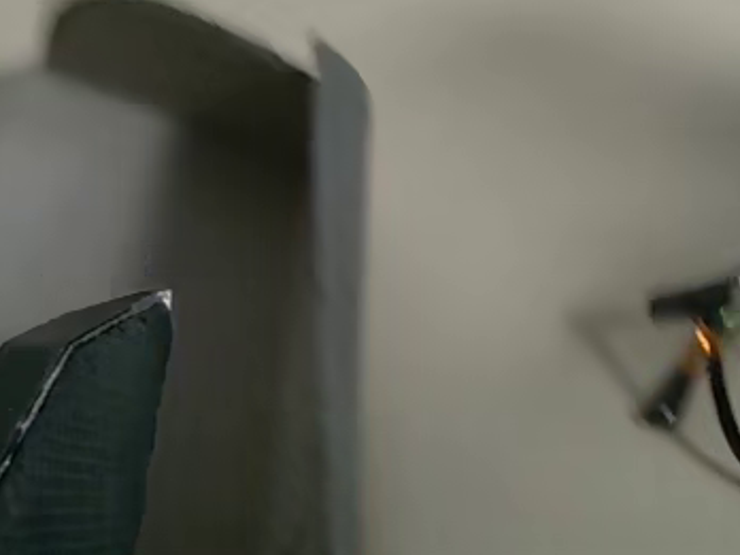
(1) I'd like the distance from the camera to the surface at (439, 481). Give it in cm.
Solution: 13.4 centimeters.
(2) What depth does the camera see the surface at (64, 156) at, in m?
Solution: 0.145 meters.
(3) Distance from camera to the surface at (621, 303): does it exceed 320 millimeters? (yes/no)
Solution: No.
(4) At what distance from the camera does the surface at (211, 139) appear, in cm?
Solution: 15.7 centimeters.
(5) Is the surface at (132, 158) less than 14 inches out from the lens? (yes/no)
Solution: Yes.
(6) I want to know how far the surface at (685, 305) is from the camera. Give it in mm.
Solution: 161 millimeters.
